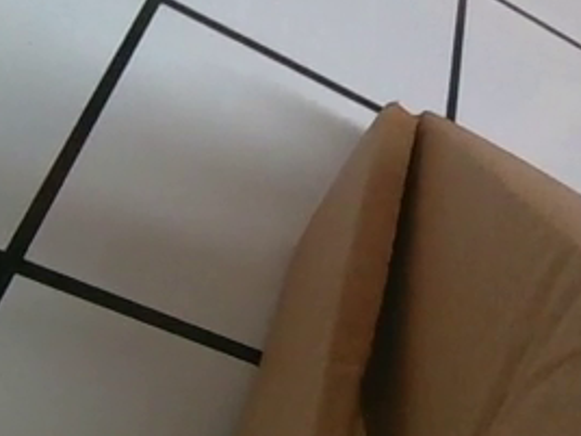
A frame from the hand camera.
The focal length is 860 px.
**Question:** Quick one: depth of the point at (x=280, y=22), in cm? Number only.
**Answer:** 27.3

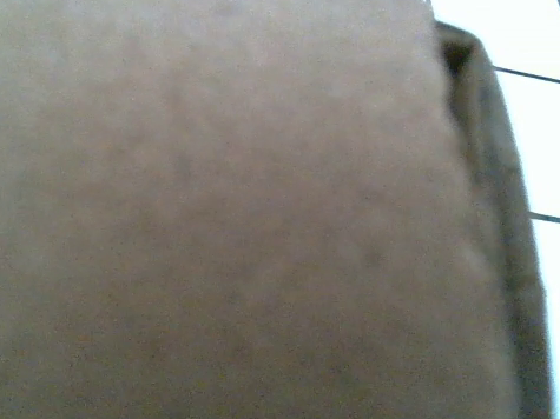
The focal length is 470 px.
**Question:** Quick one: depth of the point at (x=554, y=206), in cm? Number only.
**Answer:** 24.1

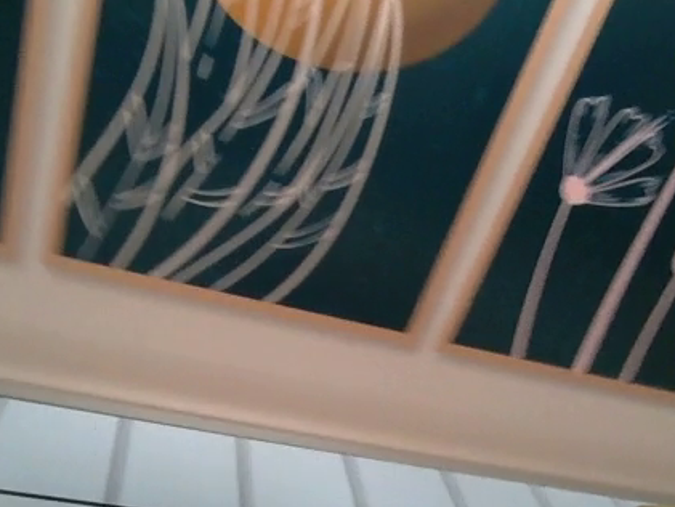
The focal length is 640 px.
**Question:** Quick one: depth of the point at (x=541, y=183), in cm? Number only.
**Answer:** 53.9

